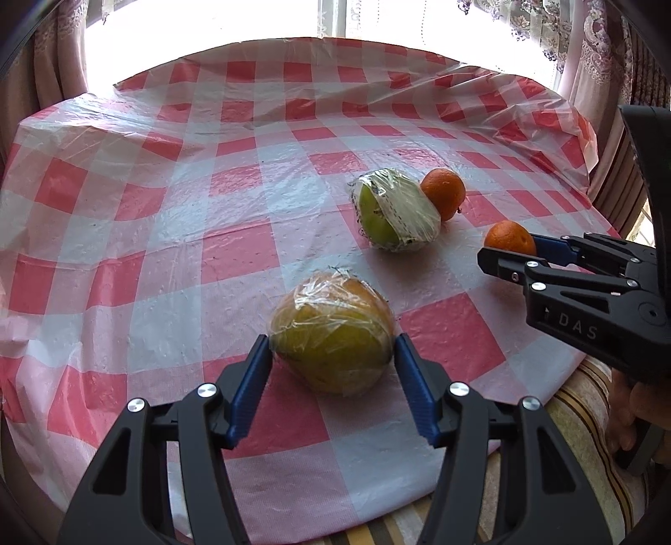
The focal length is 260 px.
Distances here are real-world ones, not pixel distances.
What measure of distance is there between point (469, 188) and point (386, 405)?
0.815ft

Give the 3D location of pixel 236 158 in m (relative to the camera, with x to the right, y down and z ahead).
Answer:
(-0.122, -0.147, 0.284)

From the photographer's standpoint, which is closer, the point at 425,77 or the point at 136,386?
the point at 136,386

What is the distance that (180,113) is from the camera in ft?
1.03

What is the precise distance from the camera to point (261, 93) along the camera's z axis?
0.37m

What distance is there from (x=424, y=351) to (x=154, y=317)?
0.559 feet

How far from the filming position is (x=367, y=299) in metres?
0.11

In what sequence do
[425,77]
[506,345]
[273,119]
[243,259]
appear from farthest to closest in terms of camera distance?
[425,77], [273,119], [243,259], [506,345]

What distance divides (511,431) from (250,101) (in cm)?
51.7

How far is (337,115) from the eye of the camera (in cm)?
41.2

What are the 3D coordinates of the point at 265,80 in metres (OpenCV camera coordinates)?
(-0.131, -0.373, 0.378)

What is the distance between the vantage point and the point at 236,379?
82mm

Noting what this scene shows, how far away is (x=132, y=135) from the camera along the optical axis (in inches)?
8.53

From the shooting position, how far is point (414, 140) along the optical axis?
344 mm

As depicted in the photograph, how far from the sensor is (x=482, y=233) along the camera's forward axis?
201 mm

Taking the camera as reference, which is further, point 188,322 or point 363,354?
point 188,322

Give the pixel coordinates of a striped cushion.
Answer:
(587, 415)

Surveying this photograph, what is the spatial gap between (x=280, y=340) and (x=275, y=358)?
28 millimetres

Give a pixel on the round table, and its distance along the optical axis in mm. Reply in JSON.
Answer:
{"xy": [126, 210], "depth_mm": 205}
